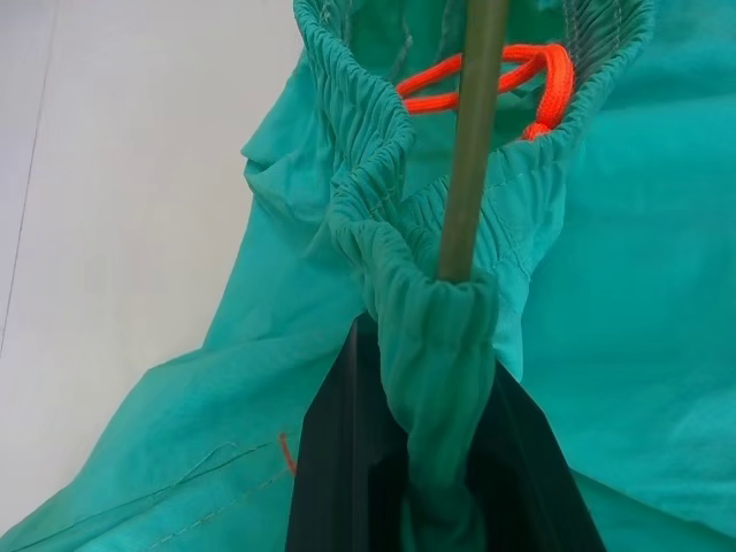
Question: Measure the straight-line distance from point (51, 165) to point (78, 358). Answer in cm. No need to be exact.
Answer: ~15 cm

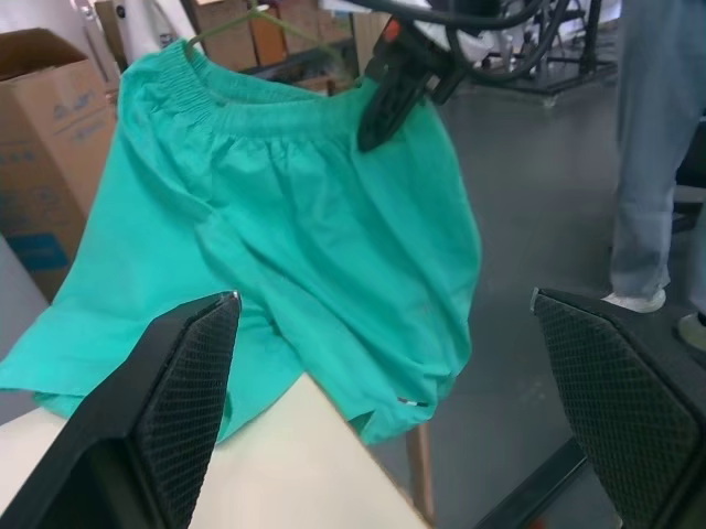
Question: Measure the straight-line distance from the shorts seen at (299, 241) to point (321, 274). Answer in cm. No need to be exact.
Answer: ~3 cm

